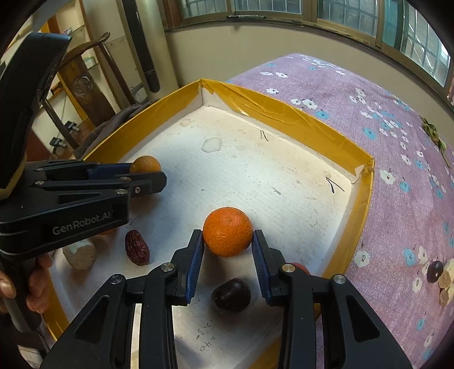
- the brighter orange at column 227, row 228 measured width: 1.3 inches
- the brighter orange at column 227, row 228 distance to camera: 4.2 inches
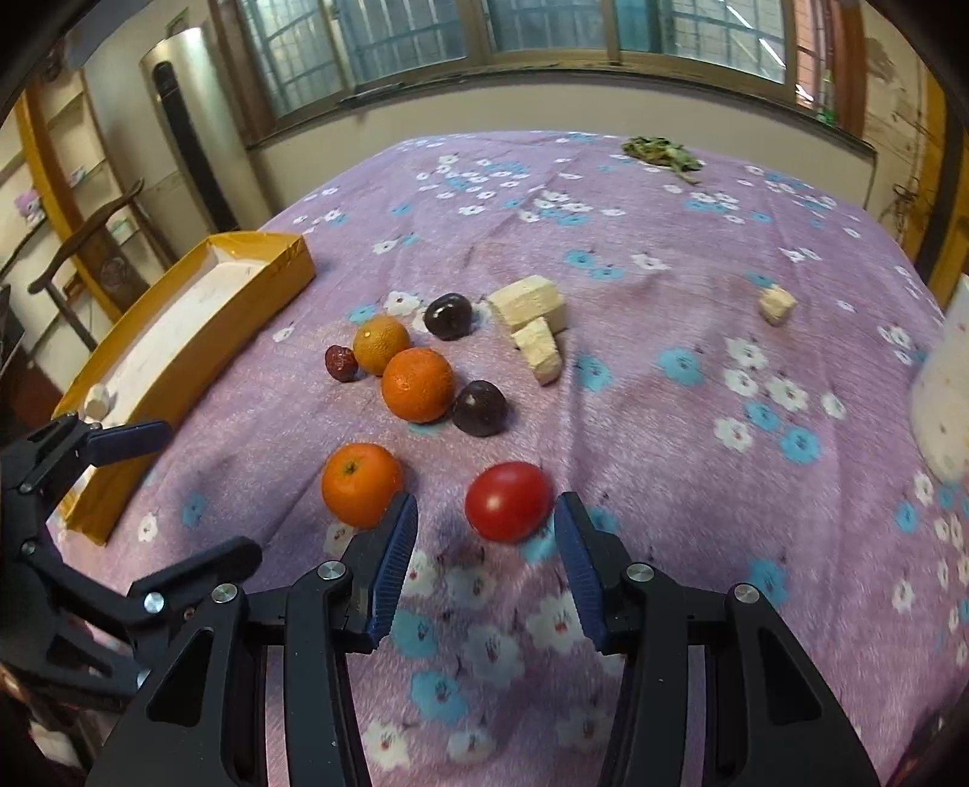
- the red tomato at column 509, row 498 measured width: 1.2 inches
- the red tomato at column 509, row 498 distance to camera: 4.8 inches
